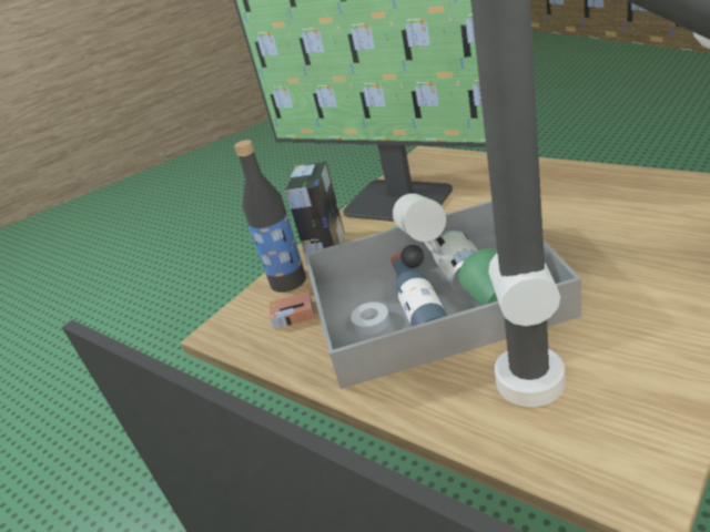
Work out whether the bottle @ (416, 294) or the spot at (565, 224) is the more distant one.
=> The spot at (565, 224)
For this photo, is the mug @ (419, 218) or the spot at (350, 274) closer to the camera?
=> The mug @ (419, 218)
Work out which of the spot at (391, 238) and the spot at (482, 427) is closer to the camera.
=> The spot at (482, 427)
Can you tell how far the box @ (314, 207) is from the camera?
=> 47.7 inches
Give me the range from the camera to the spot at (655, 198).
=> 48.0 inches
